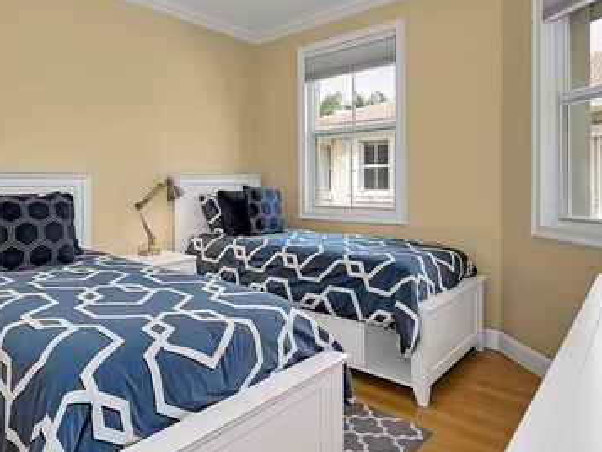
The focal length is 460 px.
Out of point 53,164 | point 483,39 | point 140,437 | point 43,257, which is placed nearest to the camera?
point 140,437

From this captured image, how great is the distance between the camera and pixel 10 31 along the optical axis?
254 cm

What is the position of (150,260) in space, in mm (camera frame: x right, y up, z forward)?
(-1054, -241, 3098)

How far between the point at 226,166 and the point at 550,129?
8.12 ft

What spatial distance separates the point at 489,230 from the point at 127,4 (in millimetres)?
3085

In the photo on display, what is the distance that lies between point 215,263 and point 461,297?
162 cm

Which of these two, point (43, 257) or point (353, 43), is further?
point (353, 43)

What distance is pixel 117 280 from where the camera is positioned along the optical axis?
77.3 inches

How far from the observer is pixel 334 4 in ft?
12.9

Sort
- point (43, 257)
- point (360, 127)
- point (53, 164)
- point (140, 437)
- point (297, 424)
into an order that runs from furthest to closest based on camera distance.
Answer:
1. point (360, 127)
2. point (53, 164)
3. point (43, 257)
4. point (297, 424)
5. point (140, 437)

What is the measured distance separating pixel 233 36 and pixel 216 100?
26.6 inches

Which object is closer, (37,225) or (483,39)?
(37,225)

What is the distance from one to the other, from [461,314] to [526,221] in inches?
27.9

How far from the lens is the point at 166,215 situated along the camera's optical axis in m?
3.69

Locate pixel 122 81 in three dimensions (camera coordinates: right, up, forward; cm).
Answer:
(-136, 110, 327)

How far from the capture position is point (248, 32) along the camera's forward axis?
440 cm

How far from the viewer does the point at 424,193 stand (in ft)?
12.1

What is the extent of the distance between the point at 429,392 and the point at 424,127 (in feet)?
6.28

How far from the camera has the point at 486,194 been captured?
346 cm

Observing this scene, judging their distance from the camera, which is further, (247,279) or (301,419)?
(247,279)

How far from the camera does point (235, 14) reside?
13.0ft

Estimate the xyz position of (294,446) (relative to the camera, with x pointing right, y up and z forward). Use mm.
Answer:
(-42, -732, 1633)

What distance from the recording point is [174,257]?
10.7ft
